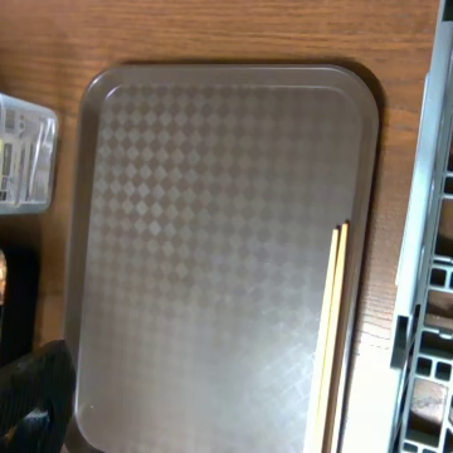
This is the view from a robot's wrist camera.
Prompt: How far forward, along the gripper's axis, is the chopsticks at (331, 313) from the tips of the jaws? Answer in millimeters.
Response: 203mm

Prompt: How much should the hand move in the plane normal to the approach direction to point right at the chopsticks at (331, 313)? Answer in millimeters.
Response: right: 35mm, then down: 134mm

